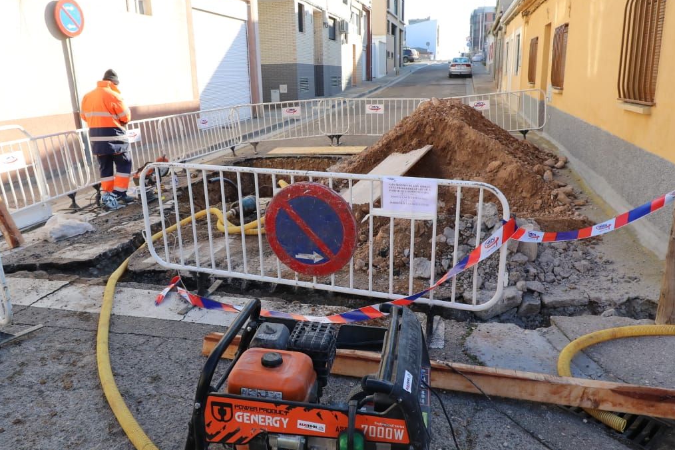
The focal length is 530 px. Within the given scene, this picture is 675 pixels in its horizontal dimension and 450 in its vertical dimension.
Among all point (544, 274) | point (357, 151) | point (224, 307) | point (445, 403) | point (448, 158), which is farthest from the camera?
point (357, 151)

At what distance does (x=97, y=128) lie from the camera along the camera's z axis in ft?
24.6

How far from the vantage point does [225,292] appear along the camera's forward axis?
16.1 feet

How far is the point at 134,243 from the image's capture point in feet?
19.9

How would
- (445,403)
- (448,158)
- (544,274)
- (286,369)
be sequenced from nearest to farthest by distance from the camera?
(286,369), (445,403), (544,274), (448,158)

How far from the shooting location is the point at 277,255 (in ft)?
12.3

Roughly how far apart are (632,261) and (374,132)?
8.96 metres

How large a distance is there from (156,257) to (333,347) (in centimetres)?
261

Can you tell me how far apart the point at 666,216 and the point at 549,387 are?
296cm

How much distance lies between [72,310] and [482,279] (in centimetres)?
355

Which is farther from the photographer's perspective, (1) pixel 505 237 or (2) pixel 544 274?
(2) pixel 544 274

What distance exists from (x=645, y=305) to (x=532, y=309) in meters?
0.88

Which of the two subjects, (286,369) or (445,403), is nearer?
(286,369)

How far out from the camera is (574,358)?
11.6 ft

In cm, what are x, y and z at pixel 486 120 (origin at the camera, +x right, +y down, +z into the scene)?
(260, -184, 925)

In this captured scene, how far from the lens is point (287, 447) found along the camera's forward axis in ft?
7.04

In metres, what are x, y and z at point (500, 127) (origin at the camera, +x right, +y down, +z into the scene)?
(2.98, -1.79, 9.71)

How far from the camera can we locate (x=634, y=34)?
6.01 metres

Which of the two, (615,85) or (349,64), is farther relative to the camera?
(349,64)

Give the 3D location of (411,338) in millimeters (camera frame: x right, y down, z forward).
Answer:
(339, 524, 2456)

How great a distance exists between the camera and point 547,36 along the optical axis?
13199mm

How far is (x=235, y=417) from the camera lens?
7.14 ft

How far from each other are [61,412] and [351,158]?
22.2 feet
